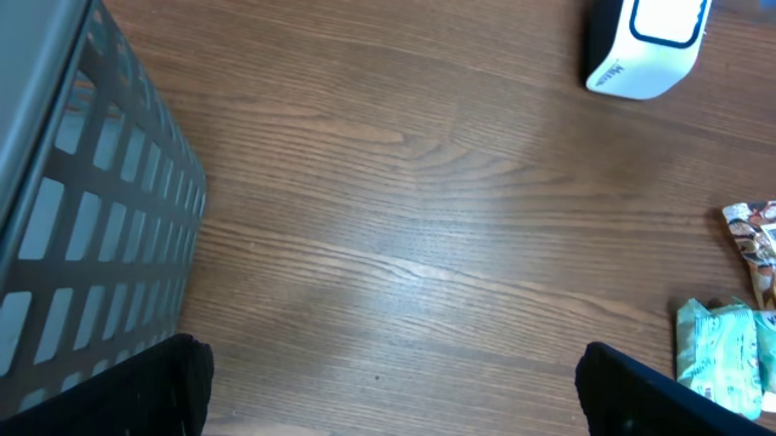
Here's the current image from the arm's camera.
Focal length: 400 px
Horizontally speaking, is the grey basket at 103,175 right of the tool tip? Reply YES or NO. NO
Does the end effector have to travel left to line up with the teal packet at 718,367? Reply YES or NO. NO
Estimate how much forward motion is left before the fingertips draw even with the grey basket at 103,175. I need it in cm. Looks like 7.3 cm.
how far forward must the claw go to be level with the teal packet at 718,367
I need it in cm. Approx. 20.7 cm.
